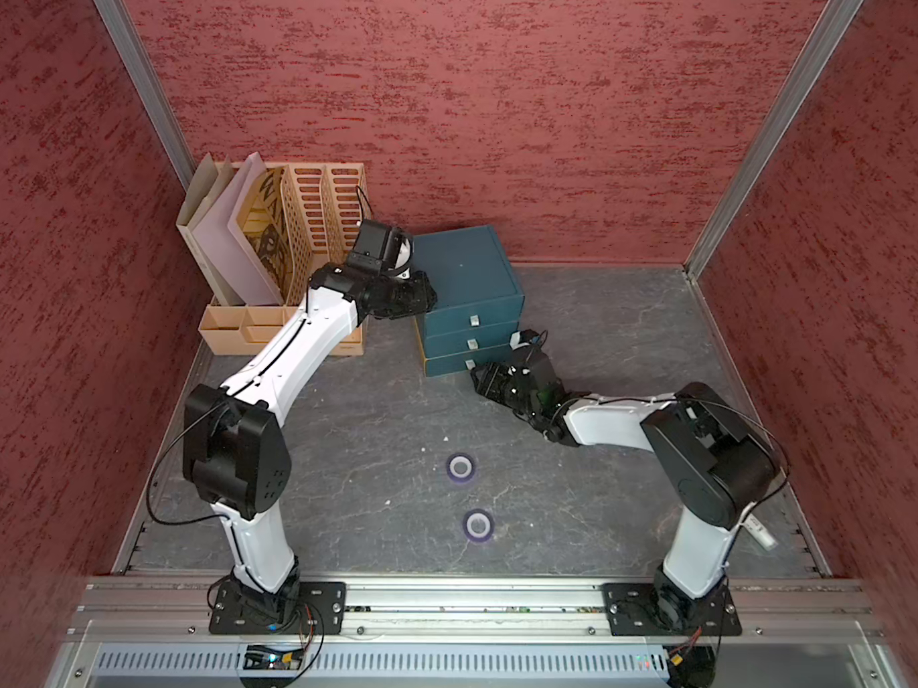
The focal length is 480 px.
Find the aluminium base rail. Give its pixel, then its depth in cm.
(390, 612), 76.9 cm
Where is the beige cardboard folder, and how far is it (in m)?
(209, 180), 0.975 m
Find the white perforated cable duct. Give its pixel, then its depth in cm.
(234, 660), 71.8 cm
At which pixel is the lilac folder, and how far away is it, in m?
(210, 229), 0.901 m
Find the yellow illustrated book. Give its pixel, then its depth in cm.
(258, 223), 98.7 cm
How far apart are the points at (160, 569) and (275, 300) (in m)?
0.513
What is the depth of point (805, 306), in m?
0.894
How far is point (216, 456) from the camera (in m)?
0.500
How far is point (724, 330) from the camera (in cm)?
115.4
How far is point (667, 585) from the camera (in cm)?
66.6
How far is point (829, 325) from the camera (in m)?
0.850
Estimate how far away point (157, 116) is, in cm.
93.6
